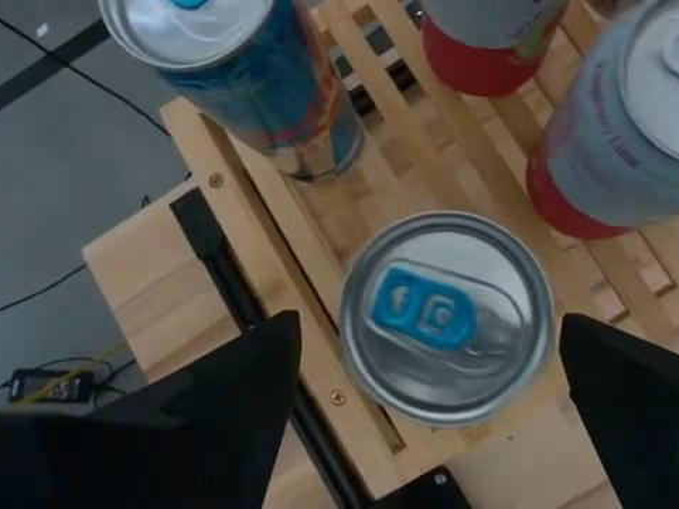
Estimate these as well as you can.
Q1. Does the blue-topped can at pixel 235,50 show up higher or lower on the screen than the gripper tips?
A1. higher

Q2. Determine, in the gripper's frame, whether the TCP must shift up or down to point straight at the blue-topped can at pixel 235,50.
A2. up

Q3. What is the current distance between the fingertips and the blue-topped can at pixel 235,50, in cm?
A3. 9

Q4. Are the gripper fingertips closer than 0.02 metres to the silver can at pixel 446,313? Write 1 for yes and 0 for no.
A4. 1

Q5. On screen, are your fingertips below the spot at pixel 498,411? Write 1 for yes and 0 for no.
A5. 0

